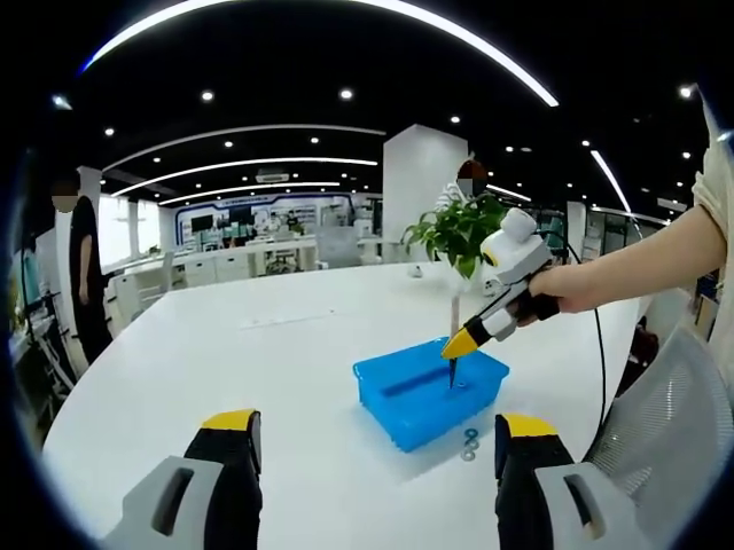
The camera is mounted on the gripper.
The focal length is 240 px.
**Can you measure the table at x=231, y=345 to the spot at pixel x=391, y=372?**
around 33.3 cm

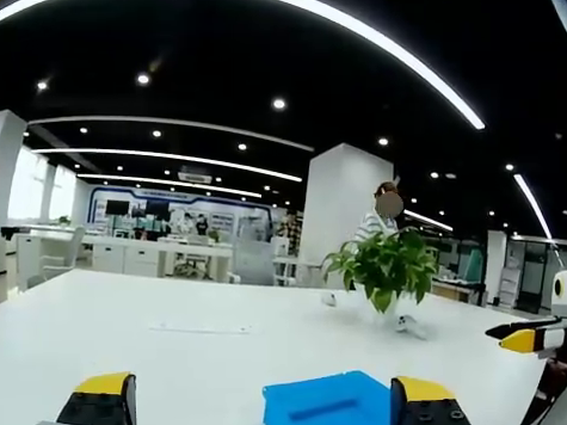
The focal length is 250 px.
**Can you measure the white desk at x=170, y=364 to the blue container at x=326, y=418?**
around 26.8 cm

